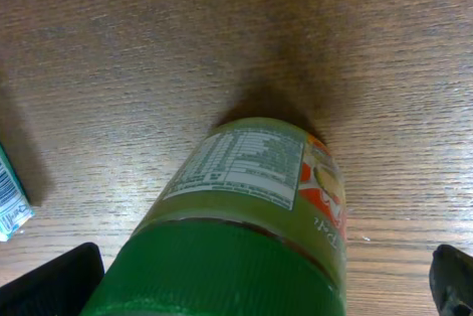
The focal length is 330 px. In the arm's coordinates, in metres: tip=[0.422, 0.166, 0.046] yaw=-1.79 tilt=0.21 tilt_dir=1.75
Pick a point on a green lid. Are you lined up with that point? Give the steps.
Green lid: pixel (204, 270)
Going straight down, the gripper lands at: (287, 167)
Gap right in the picture ≈ -0.007 m
Gap up in the picture ≈ 0.024 m, ignoring height (the point only appears below the landing spot because of the viewpoint)
Picture right, in the arm's axes = (cos(yaw), sin(yaw)) = (cos(-1.79), sin(-1.79)) = (-0.217, -0.976)
Picture up, in the arm's axes = (-sin(yaw), cos(yaw)) = (0.976, -0.217)
Move = gap right · picture right + gap up · picture up = -0.007 · (-0.217, -0.976) + 0.024 · (0.976, -0.217) = (0.025, 0.002) m
Target = tip + move = (0.422, 0.166) + (0.025, 0.002) = (0.447, 0.168) m
Distance to move = √(0.025² + 0.002²) = 0.025 m
Lined up (within 0.02 m)? 0.025 ≥ 0.02, so no
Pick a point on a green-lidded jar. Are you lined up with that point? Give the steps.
Green-lidded jar: pixel (231, 259)
Going straight down, the gripper lands at: (287, 167)
Gap right in the picture ≈ -0.002 m
Gap up in the picture ≈ 0.024 m, ignoring height (the point only appears below the landing spot because of the viewpoint)
Picture right, in the arm's axes = (cos(yaw), sin(yaw)) = (cos(-1.79), sin(-1.79)) = (-0.217, -0.976)
Picture up, in the arm's axes = (-sin(yaw), cos(yaw)) = (0.976, -0.217)
Move = gap right · picture right + gap up · picture up = -0.002 · (-0.217, -0.976) + 0.024 · (0.976, -0.217) = (0.024, -0.003) m
Target = tip + move = (0.422, 0.166) + (0.024, -0.003) = (0.446, 0.163) m
Distance to move = √(0.024² + (-0.003)²) = 0.024 m
Lined up (within 0.02 m)? 0.024 ≥ 0.02, so no
